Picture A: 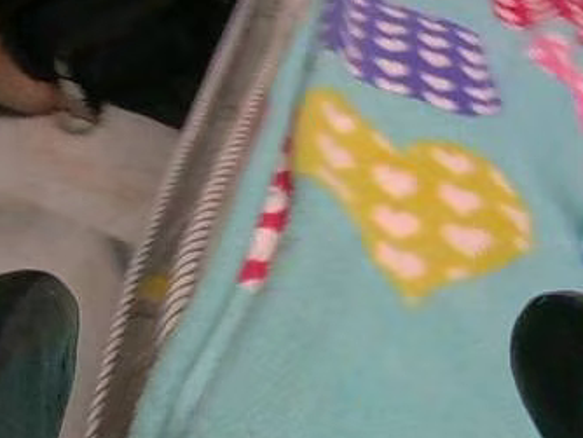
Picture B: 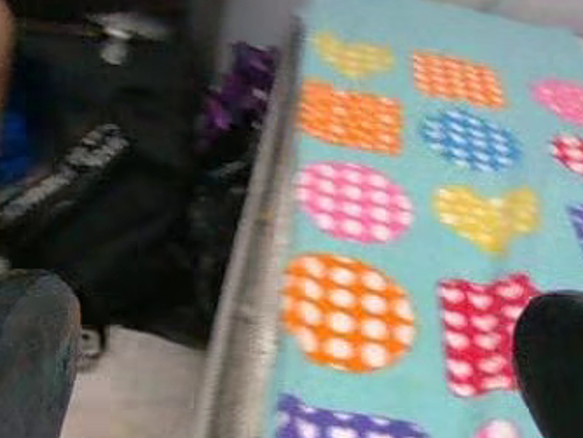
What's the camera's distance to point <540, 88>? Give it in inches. ~42.4in.
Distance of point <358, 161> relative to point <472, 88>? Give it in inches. ~11.9in.
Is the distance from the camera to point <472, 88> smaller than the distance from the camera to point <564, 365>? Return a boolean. False
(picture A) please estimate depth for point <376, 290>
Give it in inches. ~10.1in.
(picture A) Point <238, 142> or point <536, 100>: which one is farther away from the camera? Point <536, 100>.
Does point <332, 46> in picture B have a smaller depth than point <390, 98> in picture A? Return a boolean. False
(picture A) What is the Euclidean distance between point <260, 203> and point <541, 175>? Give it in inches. ~6.4in.
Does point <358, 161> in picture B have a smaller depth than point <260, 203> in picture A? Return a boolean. False
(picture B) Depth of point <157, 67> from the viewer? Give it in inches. ~41.5in.
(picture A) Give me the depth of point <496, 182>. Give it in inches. ~13.6in.
